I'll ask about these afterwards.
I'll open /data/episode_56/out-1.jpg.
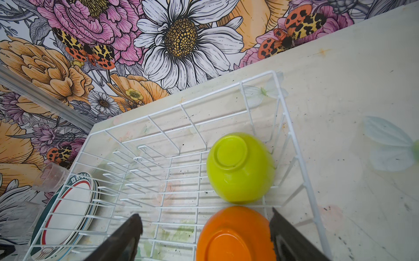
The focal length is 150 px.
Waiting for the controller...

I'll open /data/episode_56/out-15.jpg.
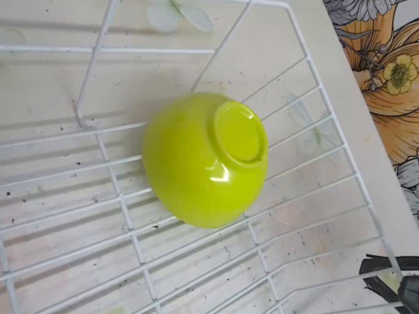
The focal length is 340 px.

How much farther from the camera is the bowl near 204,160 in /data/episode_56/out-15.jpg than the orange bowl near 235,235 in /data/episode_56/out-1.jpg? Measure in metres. 0.089
